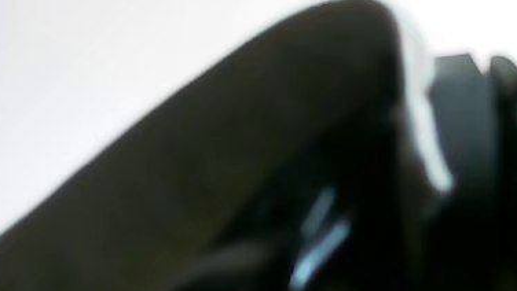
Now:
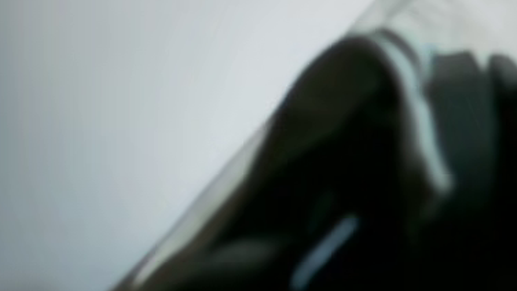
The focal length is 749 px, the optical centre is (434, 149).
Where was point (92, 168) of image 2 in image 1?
out of view
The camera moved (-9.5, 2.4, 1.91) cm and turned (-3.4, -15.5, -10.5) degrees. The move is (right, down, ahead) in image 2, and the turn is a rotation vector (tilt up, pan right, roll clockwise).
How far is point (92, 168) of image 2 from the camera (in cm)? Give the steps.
In image 1: out of view, so can't triangulate
Estimated depth ≈ 21.1 cm
